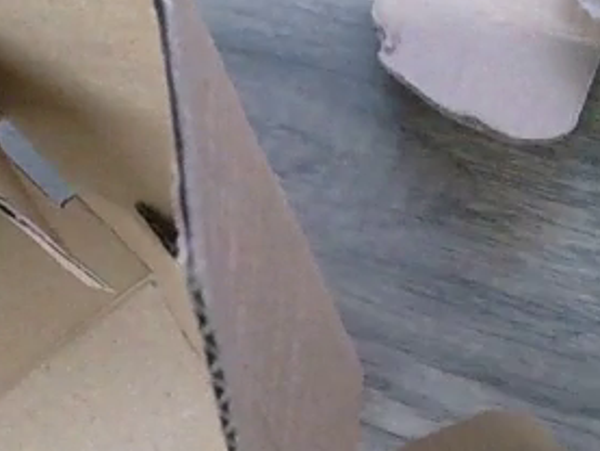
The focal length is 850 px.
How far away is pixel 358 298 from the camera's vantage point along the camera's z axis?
0.614 ft

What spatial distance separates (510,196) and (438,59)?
0.114 ft

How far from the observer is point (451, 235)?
0.627 feet

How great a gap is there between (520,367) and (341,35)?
100 millimetres

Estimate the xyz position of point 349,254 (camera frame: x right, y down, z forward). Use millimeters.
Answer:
(11, 7, 193)

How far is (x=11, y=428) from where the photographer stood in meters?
0.170

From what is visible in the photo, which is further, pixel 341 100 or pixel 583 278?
pixel 341 100

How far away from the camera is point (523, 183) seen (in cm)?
19.4

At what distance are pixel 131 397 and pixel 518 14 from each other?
0.130 meters

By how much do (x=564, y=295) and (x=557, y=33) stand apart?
66 millimetres

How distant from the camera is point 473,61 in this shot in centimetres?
19.6

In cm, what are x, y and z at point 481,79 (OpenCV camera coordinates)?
(3.9, -3.1, 19.0)

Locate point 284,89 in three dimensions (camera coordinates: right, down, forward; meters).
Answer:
(-0.004, -0.034, 0.220)

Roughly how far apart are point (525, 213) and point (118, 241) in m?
0.089

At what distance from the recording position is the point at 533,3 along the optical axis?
0.699 ft

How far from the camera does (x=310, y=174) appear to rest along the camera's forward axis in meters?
0.206

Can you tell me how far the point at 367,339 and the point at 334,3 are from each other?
97 mm

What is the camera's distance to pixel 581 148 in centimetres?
19.6

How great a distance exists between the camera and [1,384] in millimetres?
171
